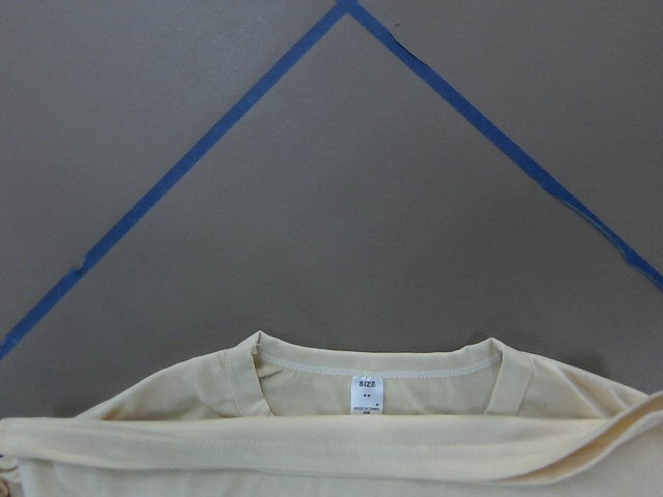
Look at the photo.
[request] Report the depth value at the white neck label. Answer in centimeters. Leave out the unit.
[reply] 30.5
[request] Is the white neck label's width under 3 cm? (Y/N)
[reply] Y
